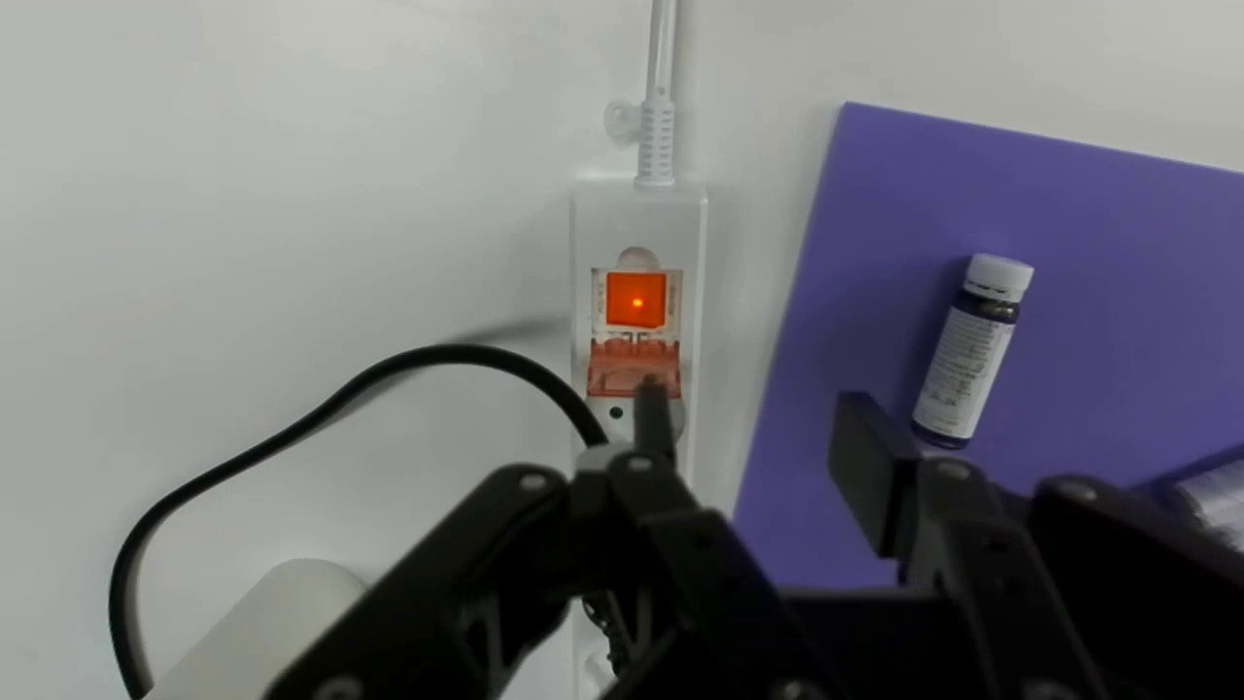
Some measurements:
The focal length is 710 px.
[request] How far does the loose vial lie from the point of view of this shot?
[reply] Roughly 28.5 cm.
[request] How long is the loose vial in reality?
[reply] Roughly 7.9 cm.
